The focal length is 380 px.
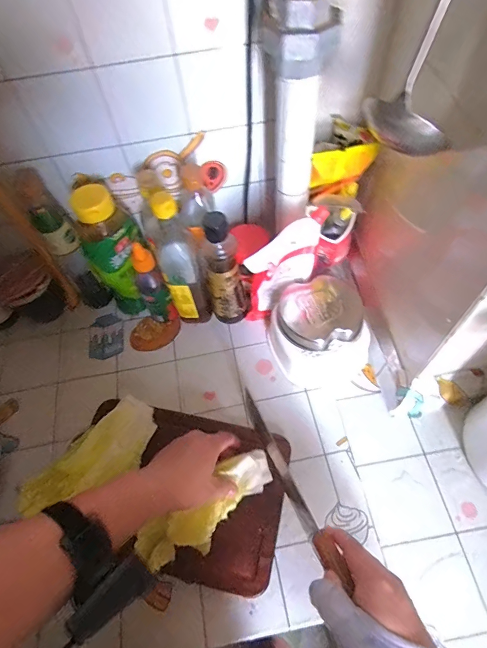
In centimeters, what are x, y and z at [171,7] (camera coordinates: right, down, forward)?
(-8.0, -35.3, 42.2)

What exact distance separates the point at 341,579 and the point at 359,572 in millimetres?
20

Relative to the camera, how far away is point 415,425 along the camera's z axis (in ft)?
1.833

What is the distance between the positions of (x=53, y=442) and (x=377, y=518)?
483 mm

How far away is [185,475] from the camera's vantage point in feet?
1.402

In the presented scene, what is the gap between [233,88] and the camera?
502 mm

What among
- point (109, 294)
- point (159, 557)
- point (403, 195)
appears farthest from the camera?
point (109, 294)

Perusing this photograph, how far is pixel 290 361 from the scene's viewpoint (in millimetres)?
622

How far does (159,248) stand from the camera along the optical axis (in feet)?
1.898

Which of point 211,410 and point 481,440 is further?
point 211,410

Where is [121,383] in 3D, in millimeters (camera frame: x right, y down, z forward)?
(-205, 100, 636)

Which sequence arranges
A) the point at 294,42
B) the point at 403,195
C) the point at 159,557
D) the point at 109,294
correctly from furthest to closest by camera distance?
the point at 109,294 > the point at 403,195 > the point at 159,557 > the point at 294,42

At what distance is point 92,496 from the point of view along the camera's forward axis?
37.6 cm

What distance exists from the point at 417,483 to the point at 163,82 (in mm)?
630

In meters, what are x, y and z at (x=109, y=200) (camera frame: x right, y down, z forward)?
(-0.181, -0.166, 0.511)

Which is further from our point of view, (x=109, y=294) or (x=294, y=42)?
(x=109, y=294)

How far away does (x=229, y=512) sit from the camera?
0.476 meters

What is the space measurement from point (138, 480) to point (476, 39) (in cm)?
66.1

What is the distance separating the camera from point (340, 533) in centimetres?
38.5

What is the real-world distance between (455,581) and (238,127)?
0.657 metres

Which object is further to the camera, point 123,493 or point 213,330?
point 213,330

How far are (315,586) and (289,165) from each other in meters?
0.481

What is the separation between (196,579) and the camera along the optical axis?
17.97 inches
